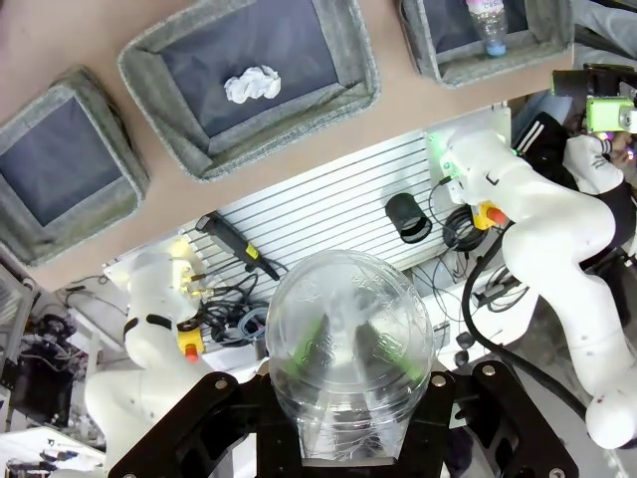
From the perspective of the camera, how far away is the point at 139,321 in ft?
2.13

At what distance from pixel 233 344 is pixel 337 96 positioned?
0.81 m

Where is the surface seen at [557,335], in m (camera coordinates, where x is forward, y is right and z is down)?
(2.520, 1.972, 0.762)

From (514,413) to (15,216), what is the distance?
71.1 centimetres

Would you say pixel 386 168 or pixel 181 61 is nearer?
pixel 181 61

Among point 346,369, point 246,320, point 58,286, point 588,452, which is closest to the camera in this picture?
point 346,369

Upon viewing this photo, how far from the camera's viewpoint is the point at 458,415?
0.11m

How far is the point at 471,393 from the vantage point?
0.338ft

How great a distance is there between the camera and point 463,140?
2.442 feet

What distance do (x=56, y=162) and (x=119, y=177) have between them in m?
0.12

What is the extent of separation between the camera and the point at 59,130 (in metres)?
0.42

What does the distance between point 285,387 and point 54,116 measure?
54.1 centimetres

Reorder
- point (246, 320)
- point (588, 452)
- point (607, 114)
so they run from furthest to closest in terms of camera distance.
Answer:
point (588, 452) → point (246, 320) → point (607, 114)

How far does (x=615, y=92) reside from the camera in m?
0.22

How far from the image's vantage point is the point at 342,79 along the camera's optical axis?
0.49m

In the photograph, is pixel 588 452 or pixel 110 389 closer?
pixel 110 389

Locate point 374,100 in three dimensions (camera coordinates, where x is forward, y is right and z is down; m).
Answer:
(0.458, 0.070, -0.195)

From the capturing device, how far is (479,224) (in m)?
0.91

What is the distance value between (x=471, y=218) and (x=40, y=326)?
97.75 inches

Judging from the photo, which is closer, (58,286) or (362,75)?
(362,75)

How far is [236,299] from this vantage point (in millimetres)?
943

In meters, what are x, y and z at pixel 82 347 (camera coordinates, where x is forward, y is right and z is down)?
(1.907, -1.561, 0.665)

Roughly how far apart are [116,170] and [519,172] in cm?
71.8
